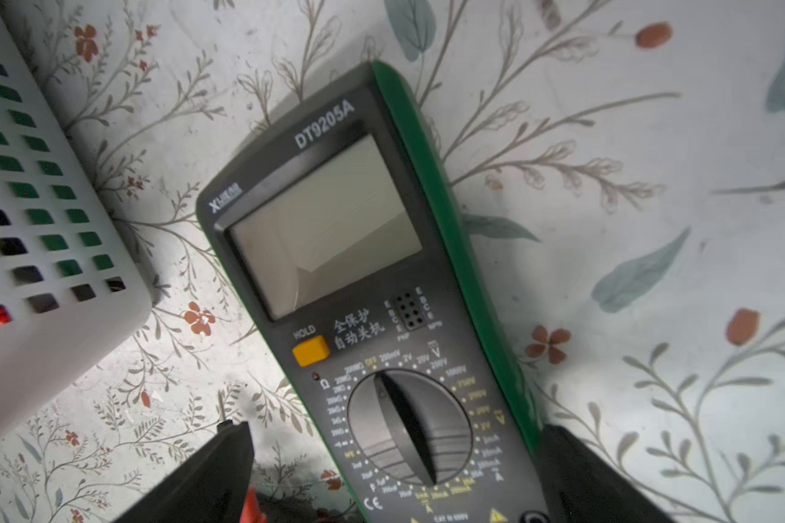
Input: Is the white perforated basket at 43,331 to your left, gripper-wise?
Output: Yes
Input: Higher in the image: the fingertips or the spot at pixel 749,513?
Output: The fingertips
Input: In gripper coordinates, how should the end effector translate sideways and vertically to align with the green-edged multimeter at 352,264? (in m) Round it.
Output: 0.02 left, then 0.04 up
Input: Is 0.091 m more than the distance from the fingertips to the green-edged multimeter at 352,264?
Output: Yes
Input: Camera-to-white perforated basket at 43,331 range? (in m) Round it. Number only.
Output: 0.11
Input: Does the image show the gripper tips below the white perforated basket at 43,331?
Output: Yes
